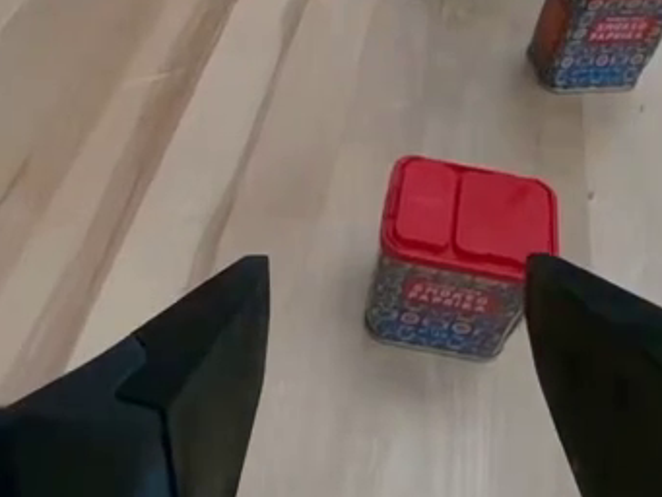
Prompt: What is the Euclidean distance from the gripper fingertips to the small jar located at (468, 216)?
Response: 0.132 meters

